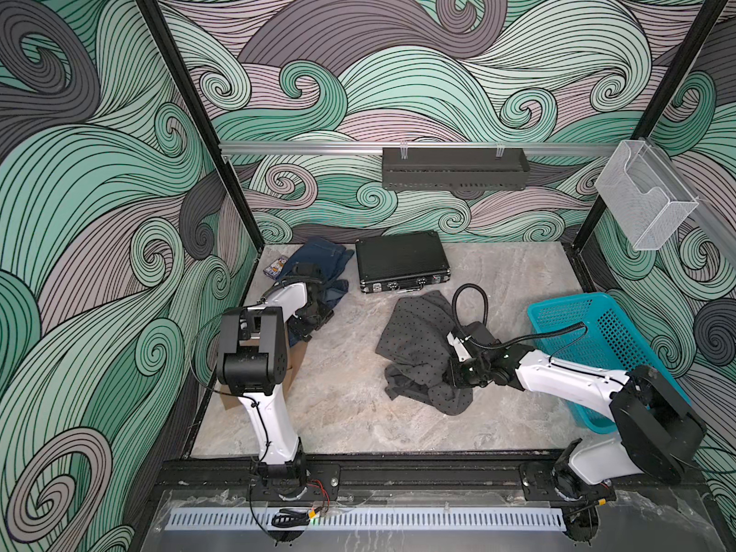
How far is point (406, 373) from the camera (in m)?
0.842
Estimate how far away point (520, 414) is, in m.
0.853
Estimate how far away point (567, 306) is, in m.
0.963
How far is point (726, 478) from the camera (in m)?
0.712
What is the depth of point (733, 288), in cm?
69.6
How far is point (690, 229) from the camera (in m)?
0.799
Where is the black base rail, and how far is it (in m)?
(681, 478), 0.421 m
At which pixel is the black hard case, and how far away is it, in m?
(399, 260), 1.129 m
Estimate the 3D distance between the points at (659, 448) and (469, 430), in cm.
46.3
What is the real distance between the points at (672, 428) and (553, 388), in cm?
15.9
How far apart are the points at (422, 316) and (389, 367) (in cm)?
18.9
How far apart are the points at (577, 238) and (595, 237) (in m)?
0.070
